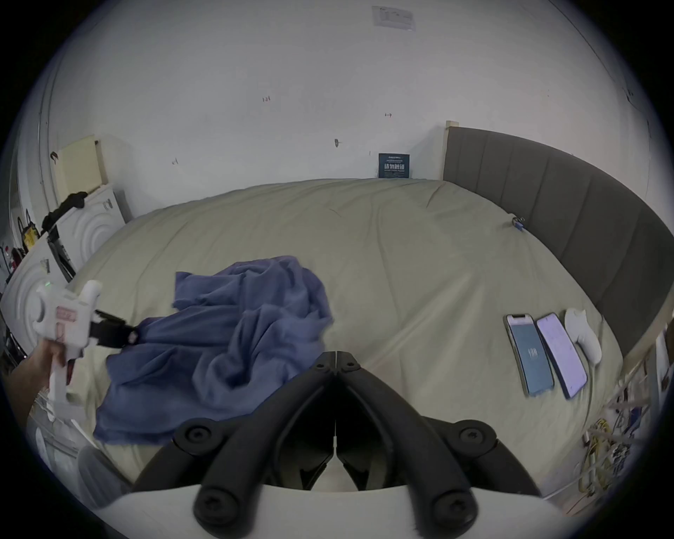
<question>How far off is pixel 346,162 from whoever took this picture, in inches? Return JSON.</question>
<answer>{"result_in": 38.3}</answer>
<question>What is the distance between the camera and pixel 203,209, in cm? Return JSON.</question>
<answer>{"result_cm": 73.2}</answer>
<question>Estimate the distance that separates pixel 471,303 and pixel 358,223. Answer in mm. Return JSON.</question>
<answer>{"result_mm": 328}</answer>
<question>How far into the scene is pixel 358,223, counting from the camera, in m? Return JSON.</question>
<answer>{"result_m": 0.504}</answer>
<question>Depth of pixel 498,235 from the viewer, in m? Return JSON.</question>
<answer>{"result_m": 0.413}</answer>
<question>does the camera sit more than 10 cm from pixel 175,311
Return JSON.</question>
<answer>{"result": true}</answer>
